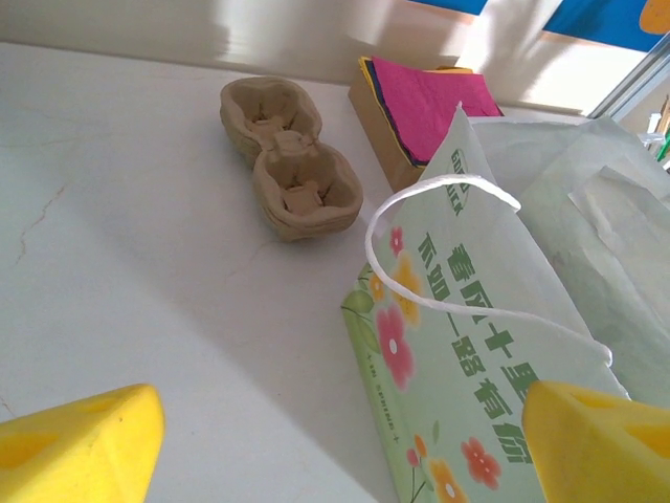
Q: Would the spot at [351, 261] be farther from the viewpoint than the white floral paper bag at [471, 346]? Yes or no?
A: yes
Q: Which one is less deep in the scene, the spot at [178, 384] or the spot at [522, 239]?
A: the spot at [522, 239]
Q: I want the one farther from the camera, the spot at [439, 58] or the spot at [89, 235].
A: the spot at [439, 58]
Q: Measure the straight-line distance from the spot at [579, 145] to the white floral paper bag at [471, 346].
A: 0.161 m
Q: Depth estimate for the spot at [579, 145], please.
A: 0.275 m
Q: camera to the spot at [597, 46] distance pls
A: 0.717 m
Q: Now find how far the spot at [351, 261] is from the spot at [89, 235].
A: 0.268 m
